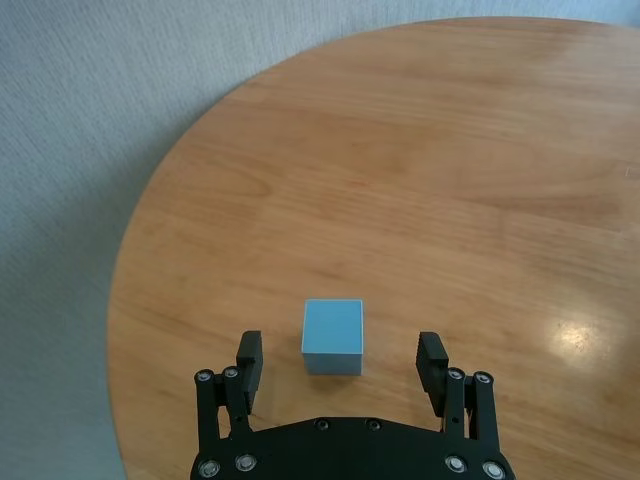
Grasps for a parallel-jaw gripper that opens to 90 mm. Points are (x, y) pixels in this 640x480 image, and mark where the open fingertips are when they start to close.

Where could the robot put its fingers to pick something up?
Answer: [[288, 345], [382, 344]]

